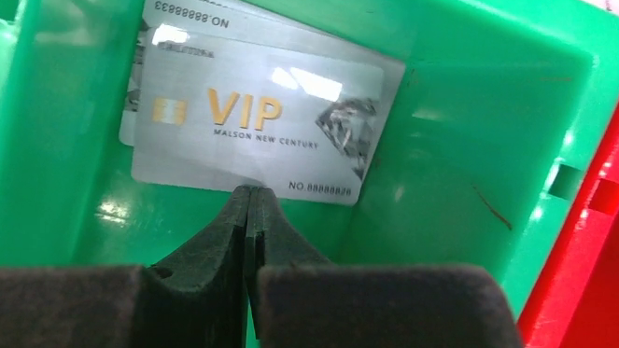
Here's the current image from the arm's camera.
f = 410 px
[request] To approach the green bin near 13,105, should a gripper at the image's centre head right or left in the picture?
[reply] left
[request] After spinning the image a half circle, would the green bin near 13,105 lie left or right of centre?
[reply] right
